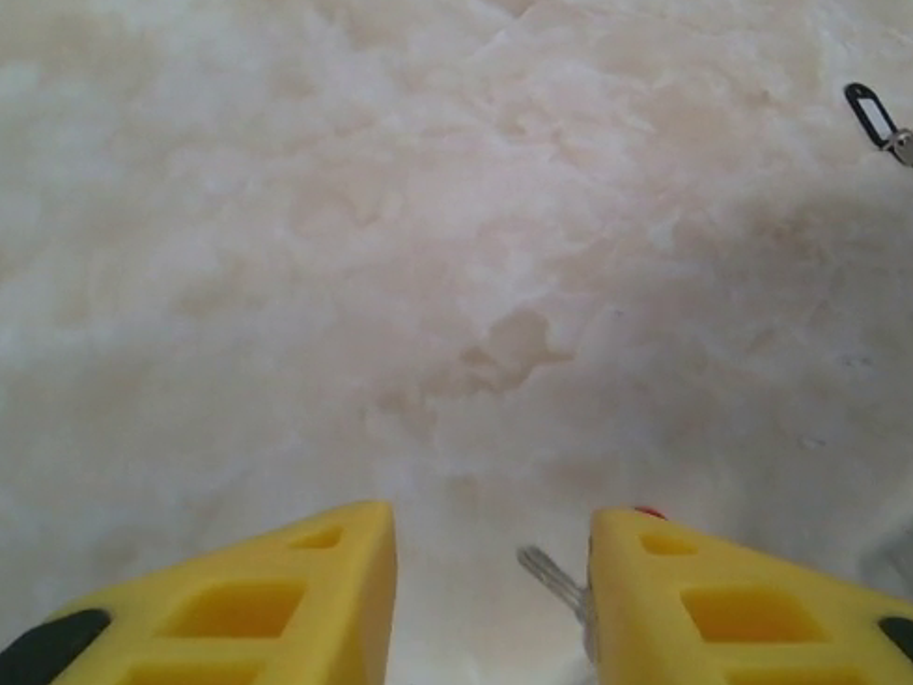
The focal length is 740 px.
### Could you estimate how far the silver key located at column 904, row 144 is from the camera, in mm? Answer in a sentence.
The scene depth at the silver key located at column 904, row 144 is 409 mm.

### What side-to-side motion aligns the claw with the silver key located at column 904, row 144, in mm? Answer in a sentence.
To be in line with the silver key located at column 904, row 144, the fingertips should slide 231 mm to the right.

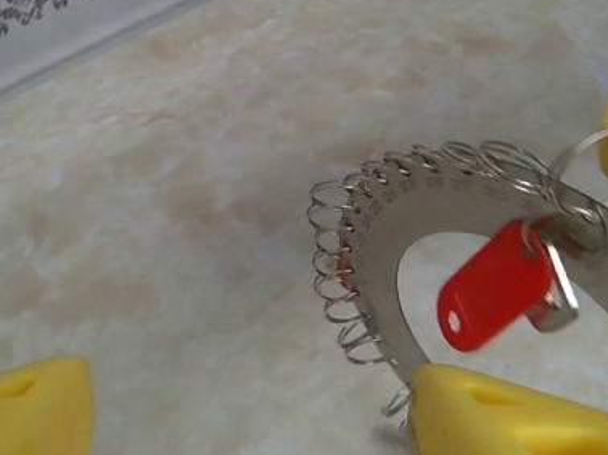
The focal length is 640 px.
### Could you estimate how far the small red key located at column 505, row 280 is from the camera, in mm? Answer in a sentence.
The scene depth at the small red key located at column 505, row 280 is 169 mm.

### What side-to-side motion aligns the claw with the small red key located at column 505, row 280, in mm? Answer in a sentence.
To be in line with the small red key located at column 505, row 280, the fingertips should slide 68 mm to the right.

